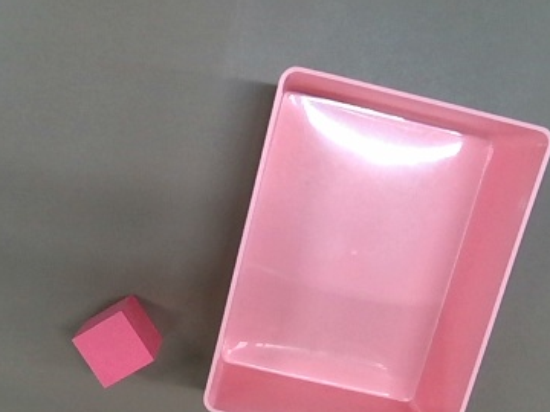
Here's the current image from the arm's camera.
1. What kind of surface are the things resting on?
A plain grey surface
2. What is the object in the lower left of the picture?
It is a small pink cube.
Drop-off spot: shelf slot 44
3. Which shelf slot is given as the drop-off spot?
Slot 44
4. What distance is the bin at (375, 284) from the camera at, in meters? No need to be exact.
about 0.63 meters
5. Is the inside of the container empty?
Yes, there is nothing inside it.
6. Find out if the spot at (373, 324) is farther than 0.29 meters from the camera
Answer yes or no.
yes
